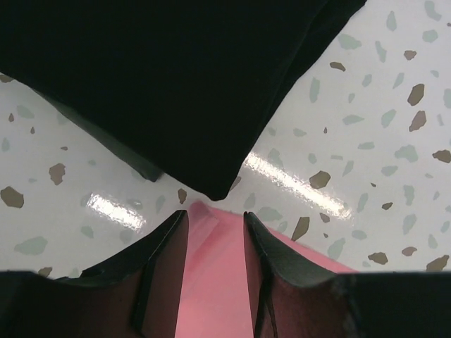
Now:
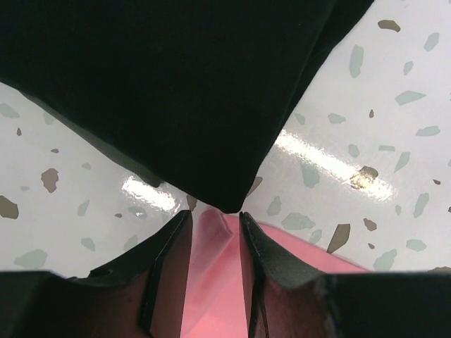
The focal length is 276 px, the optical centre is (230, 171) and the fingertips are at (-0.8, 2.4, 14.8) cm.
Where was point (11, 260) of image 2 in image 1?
[11, 247]
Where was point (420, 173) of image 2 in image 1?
[361, 178]
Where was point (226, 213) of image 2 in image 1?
[213, 201]
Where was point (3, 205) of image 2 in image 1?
[9, 195]
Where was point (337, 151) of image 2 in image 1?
[299, 158]
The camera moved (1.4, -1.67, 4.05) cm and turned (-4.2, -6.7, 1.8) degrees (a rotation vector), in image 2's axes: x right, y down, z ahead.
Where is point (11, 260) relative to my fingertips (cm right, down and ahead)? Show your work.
Match in image 1: (11, 247)
Lens distortion: small
With the camera's turn undone = (11, 247) rotated by (4.2, 6.7, -1.8) degrees = (64, 226)
Disparity in x = 64 - 11 = 53 px
Pixels from centre = 64 - 230 = -166 px
Depth = (focal length * move right - pixels from centre * move ahead) / disparity = (276 * 1.4 - (-166) * 4.05) / 53 = (386.4 - (-672.3)) / 53 = 1058.7 / 53 = 20.0 cm
Right of the camera: about -16.1 cm
Down from the camera: about 6.6 cm
From the fingertips = (right, down, depth) - fingertips = (-16.1, 6.6, 20.0) - (-0.8, 2.4, 14.8) = (-15.3, 4.2, 5.2) cm
Is that point where the fingertips would close? no
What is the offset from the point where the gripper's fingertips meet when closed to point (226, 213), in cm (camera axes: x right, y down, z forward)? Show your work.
Match in image 1: (213, 201)
Lens distortion: small
With the camera's turn undone = (213, 201) rotated by (4.2, 6.7, -1.8) degrees = (246, 181)
Disparity in y = 181 - 213 = -32 px
Pixels from centre = 181 - 171 = 10 px
Depth = (focal length * move down - pixels from centre * move ahead) / disparity = (276 * (-1.67) - 10 * 4.05) / (-32) = (-460.92 - 40.5) / (-32) = -501.42 / (-32) = 15.7 cm
Right of the camera = (x - centre x) * depth / focal length = (226 - 230) * 15.7 / 276 = -0.2 cm
Down from the camera = (y - centre y) * depth / focal length = (213 - 171) * 15.7 / 276 = 2.4 cm
From the fingertips = (right, down, depth) - fingertips = (-0.2, 2.4, 15.7) - (-0.8, 2.4, 14.8) = (0.6, 0.0, 0.9) cm
Is that point where the fingertips would close? maybe
